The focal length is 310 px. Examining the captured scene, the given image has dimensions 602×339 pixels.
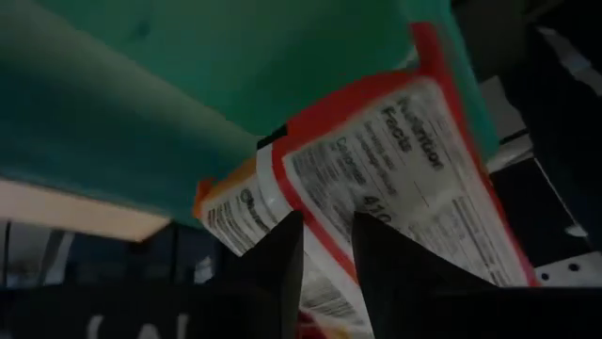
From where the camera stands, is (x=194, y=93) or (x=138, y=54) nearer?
(x=138, y=54)

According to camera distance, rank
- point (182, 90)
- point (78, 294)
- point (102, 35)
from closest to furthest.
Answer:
point (78, 294) < point (102, 35) < point (182, 90)

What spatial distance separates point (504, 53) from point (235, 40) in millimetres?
144

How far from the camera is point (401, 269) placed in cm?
6.6

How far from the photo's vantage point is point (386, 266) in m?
0.073

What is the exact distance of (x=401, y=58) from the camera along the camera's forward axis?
0.161 meters

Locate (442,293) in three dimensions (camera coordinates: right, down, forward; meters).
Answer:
(0.024, 0.021, 0.053)

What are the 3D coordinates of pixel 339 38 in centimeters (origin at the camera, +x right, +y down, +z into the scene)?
(1.7, -6.5, 14.7)

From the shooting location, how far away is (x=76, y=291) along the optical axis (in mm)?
34

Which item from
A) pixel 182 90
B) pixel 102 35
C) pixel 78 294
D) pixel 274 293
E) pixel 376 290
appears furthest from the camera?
pixel 182 90

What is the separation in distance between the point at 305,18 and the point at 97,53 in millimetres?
97

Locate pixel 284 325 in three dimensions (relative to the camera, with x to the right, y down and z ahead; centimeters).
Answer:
(-0.4, 3.2, 6.4)

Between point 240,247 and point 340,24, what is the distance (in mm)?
109

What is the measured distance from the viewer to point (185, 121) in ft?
0.598

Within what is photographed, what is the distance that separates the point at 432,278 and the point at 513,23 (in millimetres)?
150

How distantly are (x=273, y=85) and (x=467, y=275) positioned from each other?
13.7 centimetres

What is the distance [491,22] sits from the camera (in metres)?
0.144

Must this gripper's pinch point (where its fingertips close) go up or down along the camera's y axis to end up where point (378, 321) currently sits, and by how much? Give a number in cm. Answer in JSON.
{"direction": "down", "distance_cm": 2.0}

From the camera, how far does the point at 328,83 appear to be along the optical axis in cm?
17.1

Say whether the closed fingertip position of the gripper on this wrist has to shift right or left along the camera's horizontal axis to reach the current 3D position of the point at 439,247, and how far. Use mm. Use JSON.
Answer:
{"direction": "right", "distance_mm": 37}

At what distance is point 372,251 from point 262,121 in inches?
5.09

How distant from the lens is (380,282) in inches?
3.02

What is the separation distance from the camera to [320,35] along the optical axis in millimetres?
145

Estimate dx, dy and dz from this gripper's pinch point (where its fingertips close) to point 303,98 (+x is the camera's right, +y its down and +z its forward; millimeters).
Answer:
(-10, -62, 69)

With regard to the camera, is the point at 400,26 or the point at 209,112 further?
the point at 209,112

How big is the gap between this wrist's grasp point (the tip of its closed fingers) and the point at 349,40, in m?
0.093

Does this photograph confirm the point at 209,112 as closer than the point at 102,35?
No
